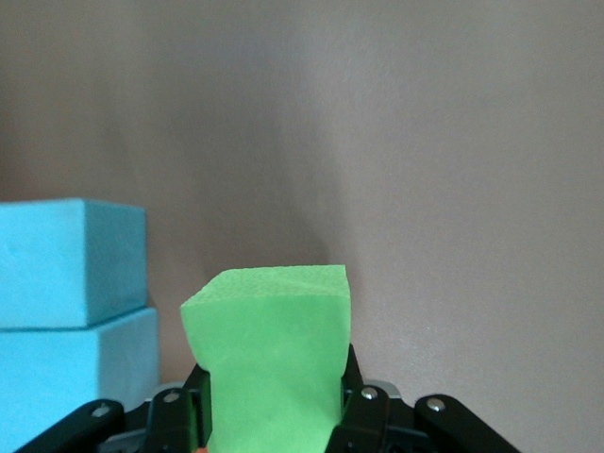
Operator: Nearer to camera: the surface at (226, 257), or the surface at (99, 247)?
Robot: The surface at (99, 247)
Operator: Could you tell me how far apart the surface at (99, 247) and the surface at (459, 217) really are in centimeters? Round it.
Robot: 19 centimeters
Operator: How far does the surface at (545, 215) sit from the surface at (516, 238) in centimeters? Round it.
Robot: 2 centimeters
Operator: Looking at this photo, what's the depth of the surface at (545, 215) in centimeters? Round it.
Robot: 21 centimeters
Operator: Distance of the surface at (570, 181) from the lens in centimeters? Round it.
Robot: 21 centimeters
